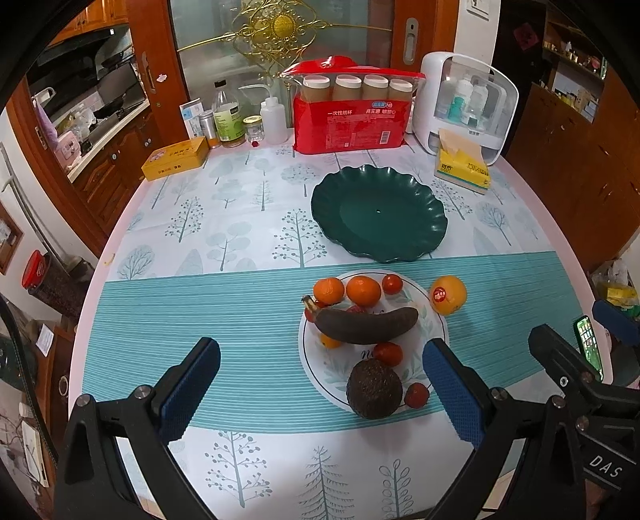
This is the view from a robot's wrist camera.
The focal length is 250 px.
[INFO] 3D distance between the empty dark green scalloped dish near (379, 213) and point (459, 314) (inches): 8.7
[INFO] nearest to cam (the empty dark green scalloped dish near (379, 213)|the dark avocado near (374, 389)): dark avocado
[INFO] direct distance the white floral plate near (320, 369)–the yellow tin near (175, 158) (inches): 23.5
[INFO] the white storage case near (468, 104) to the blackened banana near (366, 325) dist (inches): 25.4
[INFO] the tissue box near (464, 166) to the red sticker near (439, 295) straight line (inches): 13.8
